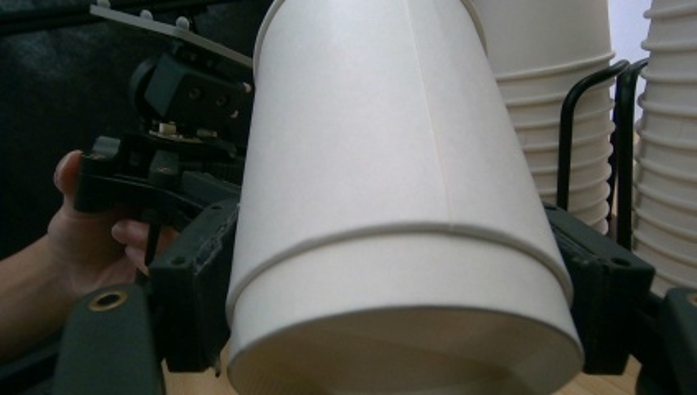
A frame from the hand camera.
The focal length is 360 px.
the spot at pixel (191,354) distance from viewpoint (centimeters):
6.7
more distant of the spot at pixel (280,99) / the spot at pixel (691,188):
spot at pixel (691,188)
cup position in the image:
(393,214)
